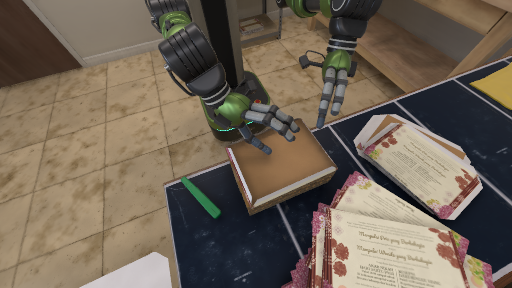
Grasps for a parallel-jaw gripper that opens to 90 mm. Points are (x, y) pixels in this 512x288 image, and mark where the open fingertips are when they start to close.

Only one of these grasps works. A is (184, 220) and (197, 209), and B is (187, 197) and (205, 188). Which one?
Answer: B

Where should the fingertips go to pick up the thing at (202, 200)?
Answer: [[194, 203], [206, 191]]

